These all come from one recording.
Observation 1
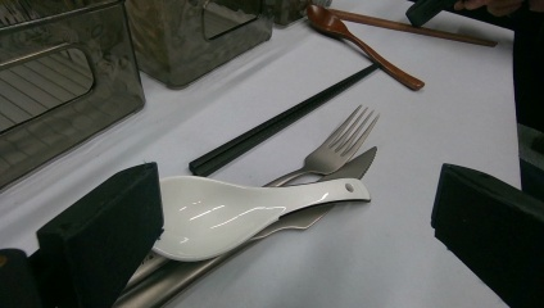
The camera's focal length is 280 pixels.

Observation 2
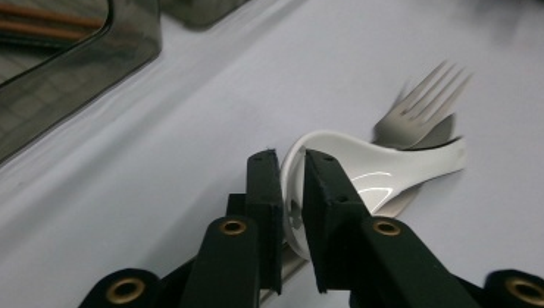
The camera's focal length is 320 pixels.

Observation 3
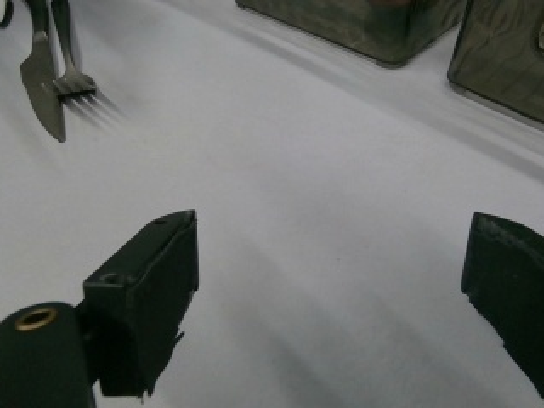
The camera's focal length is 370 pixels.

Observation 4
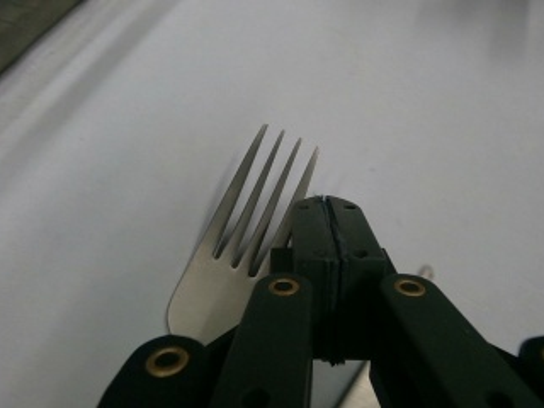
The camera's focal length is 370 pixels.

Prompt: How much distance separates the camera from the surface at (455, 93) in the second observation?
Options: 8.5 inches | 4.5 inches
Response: 8.5 inches

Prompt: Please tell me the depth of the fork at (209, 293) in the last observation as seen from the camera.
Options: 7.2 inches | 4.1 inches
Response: 4.1 inches

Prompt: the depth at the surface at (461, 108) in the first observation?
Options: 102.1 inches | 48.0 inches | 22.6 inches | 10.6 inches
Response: 10.6 inches

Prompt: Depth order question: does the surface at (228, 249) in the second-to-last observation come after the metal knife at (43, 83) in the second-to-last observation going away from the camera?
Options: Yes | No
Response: No

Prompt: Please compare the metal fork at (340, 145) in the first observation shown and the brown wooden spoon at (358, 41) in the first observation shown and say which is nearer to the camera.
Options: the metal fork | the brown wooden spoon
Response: the metal fork

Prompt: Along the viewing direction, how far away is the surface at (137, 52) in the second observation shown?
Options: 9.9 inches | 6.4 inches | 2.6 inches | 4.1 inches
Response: 6.4 inches

